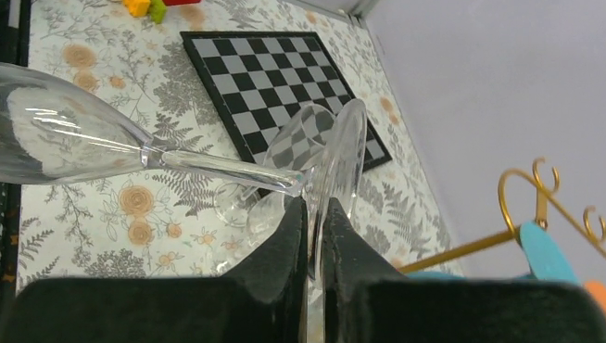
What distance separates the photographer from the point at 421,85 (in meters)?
0.893

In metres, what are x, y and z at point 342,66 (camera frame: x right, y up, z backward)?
(0.087, 0.232, -0.871)

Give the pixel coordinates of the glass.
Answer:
[22,129]

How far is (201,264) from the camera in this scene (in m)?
0.501

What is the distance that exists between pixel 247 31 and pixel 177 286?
28.91 inches

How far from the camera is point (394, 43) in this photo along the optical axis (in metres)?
0.966

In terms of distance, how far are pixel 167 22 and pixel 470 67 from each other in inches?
22.87

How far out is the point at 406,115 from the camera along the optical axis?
92.1cm

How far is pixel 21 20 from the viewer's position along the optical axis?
1.689ft

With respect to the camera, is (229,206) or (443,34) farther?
(443,34)

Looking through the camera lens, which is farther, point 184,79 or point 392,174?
point 392,174

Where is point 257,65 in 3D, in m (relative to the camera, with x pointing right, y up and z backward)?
(-0.078, 0.183, -0.688)

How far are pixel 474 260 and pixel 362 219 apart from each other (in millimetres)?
265

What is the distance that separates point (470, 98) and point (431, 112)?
0.095m

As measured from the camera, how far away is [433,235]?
77.6cm

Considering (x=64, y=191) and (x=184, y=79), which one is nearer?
(x=64, y=191)

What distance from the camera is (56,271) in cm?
41.5

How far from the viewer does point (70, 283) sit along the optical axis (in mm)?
36
